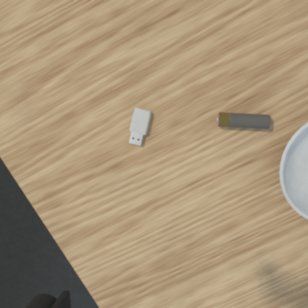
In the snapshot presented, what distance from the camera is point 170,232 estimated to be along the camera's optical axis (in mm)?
344

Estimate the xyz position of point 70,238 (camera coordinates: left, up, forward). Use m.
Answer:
(0.088, -0.091, 0.359)

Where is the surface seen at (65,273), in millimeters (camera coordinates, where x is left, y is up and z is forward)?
(377, -513, 1443)

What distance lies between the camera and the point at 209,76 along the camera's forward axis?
0.306 metres

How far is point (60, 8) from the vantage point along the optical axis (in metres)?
0.312

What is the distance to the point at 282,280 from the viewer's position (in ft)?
1.114

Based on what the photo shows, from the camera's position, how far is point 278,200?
32.2cm

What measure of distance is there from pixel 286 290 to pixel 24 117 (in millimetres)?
334

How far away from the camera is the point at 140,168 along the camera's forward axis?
1.093 ft

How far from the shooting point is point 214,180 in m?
0.326

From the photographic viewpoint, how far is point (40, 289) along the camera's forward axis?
1.473 metres

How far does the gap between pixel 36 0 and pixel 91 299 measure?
1.393 metres

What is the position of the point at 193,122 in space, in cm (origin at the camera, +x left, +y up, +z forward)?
(-4.0, 3.1, 31.7)

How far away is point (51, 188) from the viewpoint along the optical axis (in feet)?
1.146

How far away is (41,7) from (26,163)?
15.1 centimetres

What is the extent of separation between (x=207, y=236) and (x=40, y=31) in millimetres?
262
